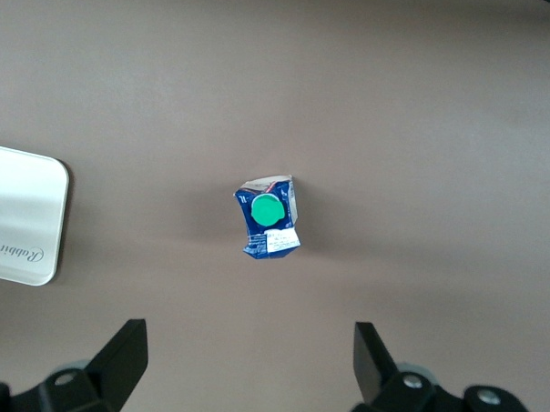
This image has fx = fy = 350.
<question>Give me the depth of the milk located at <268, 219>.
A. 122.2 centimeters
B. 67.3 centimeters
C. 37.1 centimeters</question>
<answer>C. 37.1 centimeters</answer>
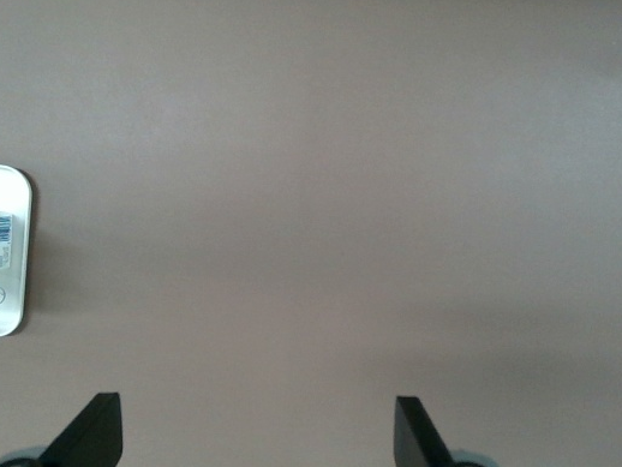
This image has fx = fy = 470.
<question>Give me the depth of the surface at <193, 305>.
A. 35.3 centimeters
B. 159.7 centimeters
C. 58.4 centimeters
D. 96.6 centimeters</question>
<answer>C. 58.4 centimeters</answer>
